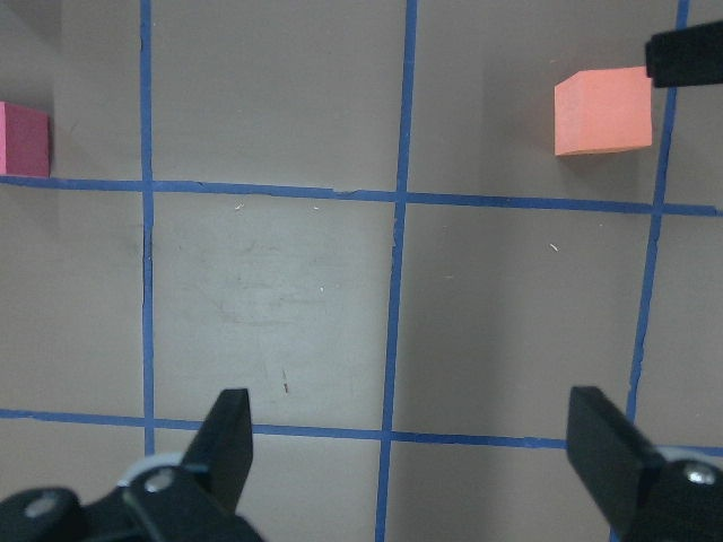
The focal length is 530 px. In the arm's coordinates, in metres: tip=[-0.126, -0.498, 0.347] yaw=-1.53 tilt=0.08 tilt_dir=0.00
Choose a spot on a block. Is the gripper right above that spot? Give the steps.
Block: pixel (603, 115)
Where the gripper would land: (390, 265)
Error right in the picture ≈ 0.171 m
Error up in the picture ≈ 0.126 m
Picture right, in the arm's axes = (cos(yaw), sin(yaw)) = (cos(-1.53), sin(-1.53)) = (0.041, -0.999)
Picture up, in the arm's axes = (-sin(yaw), cos(yaw)) = (0.999, 0.041)
Move = error right * picture right + error up * picture up = 0.171 * (0.041, -0.999) + 0.126 * (0.999, 0.041) = (0.133, -0.166) m
Goal = tip + move = (-0.126, -0.498) + (0.133, -0.166) = (0.007, -0.664) m
Distance to move = sqrt(0.133^2 + (-0.166)^2) = 0.213 m
Lined up (within 0.02 m)? 0.213 >= 0.02, so no
